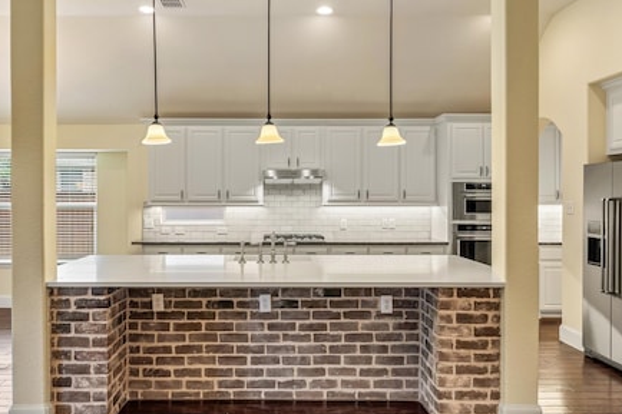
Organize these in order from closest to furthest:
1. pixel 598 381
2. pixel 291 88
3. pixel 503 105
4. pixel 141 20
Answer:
pixel 503 105 → pixel 598 381 → pixel 141 20 → pixel 291 88

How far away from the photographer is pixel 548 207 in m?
7.21

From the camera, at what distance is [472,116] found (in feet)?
21.6

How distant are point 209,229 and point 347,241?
1.72m

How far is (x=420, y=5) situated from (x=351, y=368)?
3.35 m

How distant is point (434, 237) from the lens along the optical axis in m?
7.11

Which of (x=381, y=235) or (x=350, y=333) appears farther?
(x=381, y=235)

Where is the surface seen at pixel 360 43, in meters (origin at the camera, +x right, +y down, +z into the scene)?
(0.52, -1.74, 6.00)

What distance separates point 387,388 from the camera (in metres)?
3.90

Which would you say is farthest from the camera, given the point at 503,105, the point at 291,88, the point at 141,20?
the point at 291,88

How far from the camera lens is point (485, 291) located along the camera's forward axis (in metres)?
3.50

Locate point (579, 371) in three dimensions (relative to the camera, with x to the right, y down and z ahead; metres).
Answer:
(2.12, 1.30, 4.68)

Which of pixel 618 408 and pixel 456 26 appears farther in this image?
pixel 456 26

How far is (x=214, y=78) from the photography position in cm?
635

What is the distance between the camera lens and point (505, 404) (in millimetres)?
3475

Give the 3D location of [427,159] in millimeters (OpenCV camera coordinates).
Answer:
(1404, -576, 6939)

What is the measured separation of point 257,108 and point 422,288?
3844mm

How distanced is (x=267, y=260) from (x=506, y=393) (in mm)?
1909

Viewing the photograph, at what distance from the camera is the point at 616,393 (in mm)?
4193

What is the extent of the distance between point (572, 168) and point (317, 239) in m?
2.89

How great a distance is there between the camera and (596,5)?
501 cm

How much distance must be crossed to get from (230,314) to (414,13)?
3467mm

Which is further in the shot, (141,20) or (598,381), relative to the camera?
(141,20)
